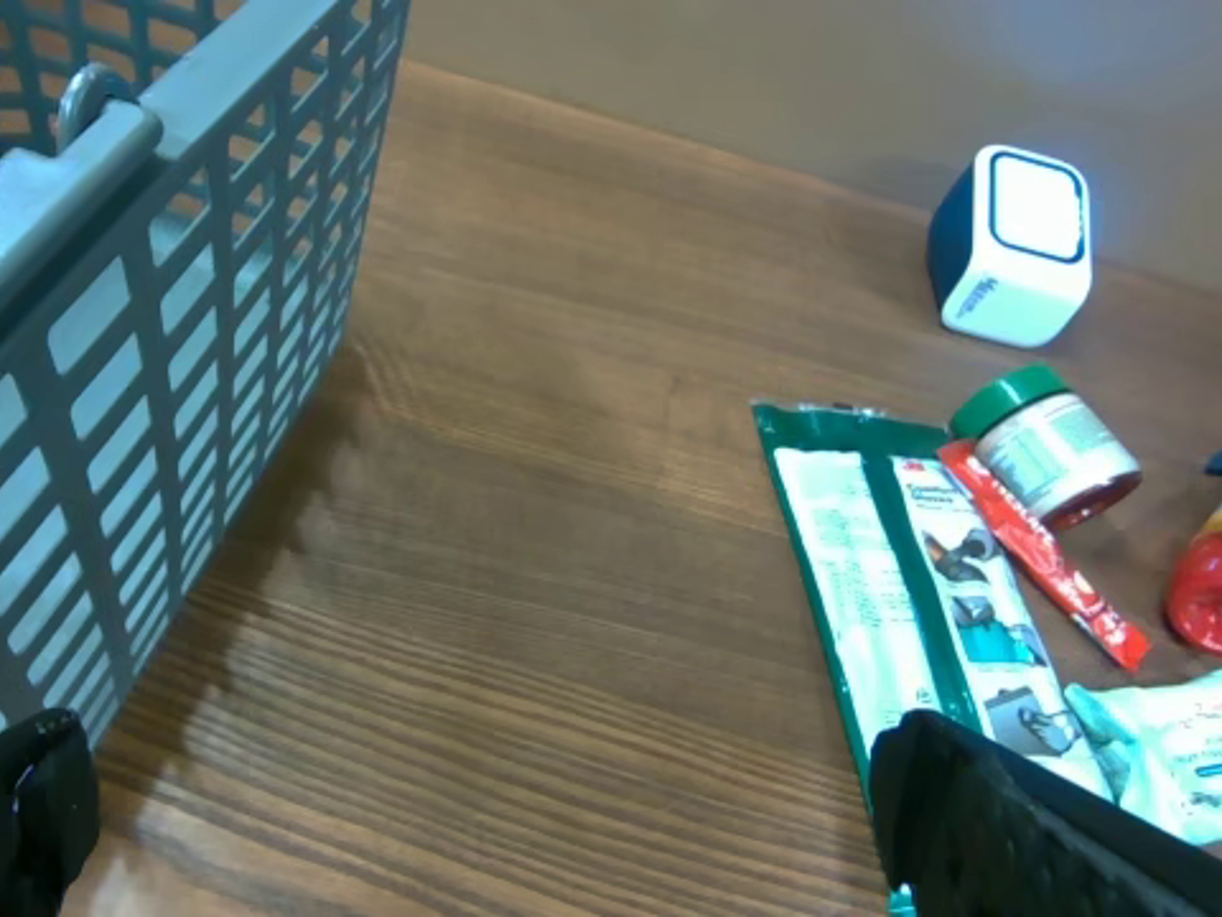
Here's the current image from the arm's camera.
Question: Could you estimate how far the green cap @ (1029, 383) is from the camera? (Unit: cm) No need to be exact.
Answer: 50cm

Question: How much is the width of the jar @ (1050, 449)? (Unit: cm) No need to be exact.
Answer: 6cm

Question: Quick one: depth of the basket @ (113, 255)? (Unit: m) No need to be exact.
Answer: 0.17m

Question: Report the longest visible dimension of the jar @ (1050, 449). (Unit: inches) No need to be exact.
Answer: 4in

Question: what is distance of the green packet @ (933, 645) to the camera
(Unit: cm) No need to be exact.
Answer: 42cm

